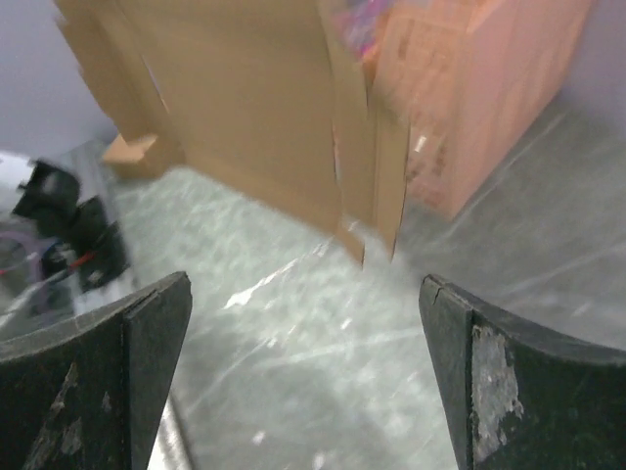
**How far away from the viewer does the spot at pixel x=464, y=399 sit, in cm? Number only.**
10.4

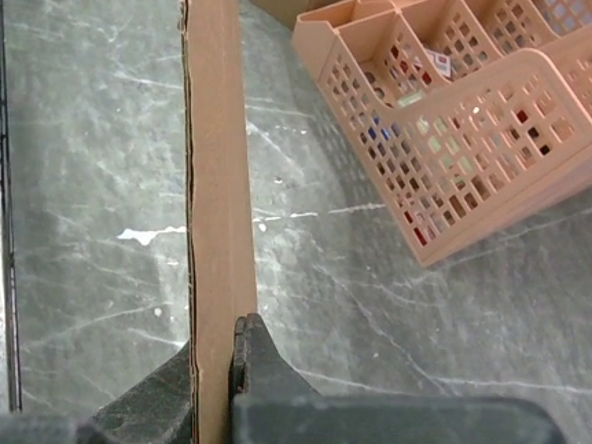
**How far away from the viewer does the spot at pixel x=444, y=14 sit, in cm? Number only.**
65.9

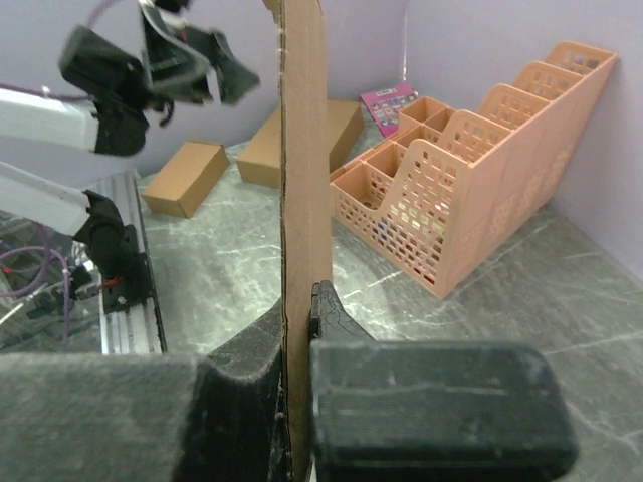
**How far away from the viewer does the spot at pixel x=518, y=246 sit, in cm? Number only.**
68.0

